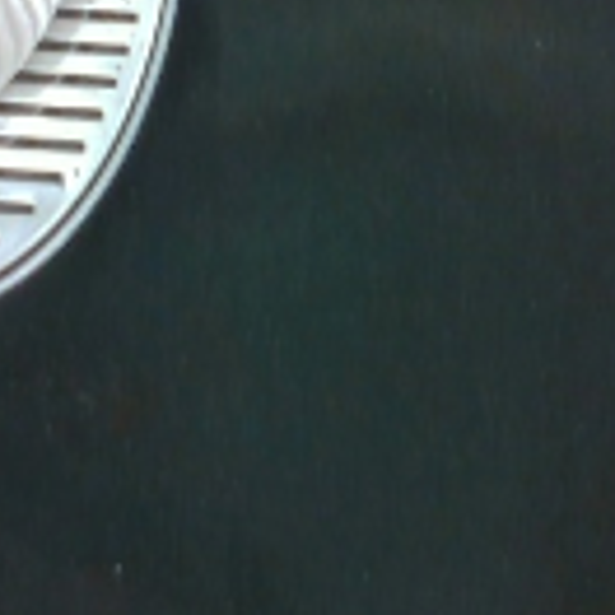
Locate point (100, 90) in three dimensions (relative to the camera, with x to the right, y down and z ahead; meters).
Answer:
(-0.053, -0.037, 0.292)

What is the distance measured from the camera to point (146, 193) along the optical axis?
315 mm

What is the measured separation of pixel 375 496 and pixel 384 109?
0.071 m

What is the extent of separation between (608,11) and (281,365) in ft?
0.366

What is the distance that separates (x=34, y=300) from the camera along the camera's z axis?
314 mm

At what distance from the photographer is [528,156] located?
0.317 meters

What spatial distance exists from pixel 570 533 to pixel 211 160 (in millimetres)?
120

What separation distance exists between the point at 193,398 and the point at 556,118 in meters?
0.113

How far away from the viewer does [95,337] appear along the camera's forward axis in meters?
0.314

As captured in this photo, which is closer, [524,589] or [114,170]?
[114,170]

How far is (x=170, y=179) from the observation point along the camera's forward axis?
12.40 inches

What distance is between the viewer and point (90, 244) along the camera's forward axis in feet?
1.031

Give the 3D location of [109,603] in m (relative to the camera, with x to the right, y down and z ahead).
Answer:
(-0.054, 0.054, 0.315)

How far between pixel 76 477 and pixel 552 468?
0.130 metres

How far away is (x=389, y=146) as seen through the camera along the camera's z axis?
316 millimetres

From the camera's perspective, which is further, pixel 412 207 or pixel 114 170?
pixel 412 207

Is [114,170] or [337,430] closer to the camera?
[114,170]

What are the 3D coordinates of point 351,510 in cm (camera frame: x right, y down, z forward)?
(1.2, 3.7, 31.6)

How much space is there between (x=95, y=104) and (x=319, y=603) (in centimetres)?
10.8

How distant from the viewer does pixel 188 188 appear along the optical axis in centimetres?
31.5

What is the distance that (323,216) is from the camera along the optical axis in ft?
1.036
